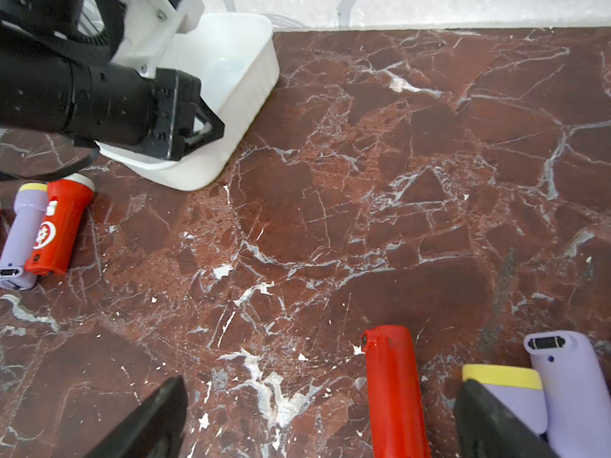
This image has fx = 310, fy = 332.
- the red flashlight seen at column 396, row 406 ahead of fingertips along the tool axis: 69 millimeters.
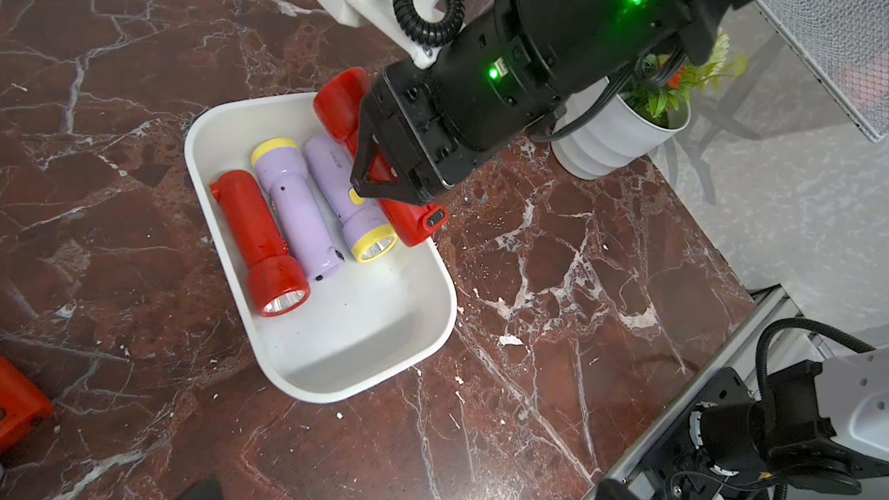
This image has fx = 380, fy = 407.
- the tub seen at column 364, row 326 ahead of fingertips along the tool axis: 238 millimeters.
